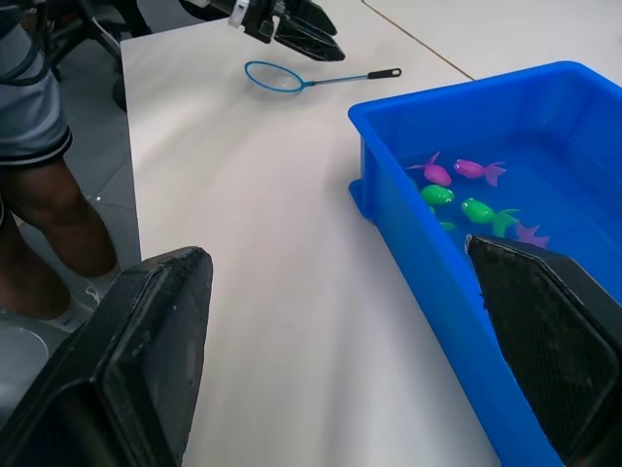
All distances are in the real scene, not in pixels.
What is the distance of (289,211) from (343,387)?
0.15 metres

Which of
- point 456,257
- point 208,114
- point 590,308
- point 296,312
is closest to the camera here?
point 590,308

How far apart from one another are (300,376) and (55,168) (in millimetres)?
686

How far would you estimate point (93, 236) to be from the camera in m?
0.85

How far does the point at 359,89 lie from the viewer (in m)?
0.43

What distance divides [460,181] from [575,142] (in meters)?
0.10

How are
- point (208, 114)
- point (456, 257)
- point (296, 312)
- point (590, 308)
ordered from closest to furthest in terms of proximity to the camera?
point (590, 308)
point (456, 257)
point (296, 312)
point (208, 114)

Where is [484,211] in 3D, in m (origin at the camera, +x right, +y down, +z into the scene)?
(0.122, -0.013, 0.267)

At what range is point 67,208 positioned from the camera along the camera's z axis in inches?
30.09

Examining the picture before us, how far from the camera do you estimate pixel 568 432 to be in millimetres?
64

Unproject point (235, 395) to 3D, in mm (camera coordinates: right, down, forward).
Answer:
(-45, 97, 224)

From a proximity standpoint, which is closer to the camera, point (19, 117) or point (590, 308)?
point (590, 308)

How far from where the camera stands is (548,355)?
0.07 meters

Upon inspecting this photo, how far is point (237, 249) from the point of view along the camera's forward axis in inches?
11.72

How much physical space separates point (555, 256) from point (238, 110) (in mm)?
402

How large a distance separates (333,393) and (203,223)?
176 mm

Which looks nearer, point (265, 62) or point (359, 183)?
point (359, 183)

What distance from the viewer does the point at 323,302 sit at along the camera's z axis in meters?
0.26

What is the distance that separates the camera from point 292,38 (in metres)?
0.37

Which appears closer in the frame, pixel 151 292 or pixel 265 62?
pixel 151 292

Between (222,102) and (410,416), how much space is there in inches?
14.85

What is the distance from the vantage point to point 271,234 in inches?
11.98

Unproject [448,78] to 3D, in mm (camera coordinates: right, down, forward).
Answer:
(155, -172, 428)
